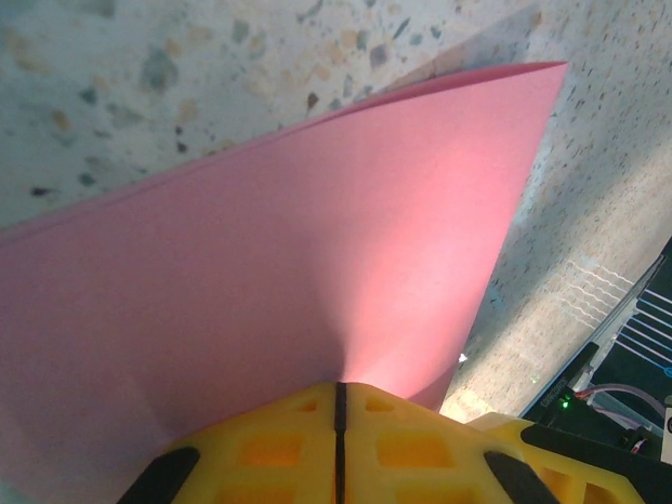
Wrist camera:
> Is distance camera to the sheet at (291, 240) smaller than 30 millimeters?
No.
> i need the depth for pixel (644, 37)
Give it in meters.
0.116 meters.
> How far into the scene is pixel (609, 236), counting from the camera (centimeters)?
23.1 centimeters.
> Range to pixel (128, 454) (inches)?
2.4 inches.
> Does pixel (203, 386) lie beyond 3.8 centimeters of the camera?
Yes.
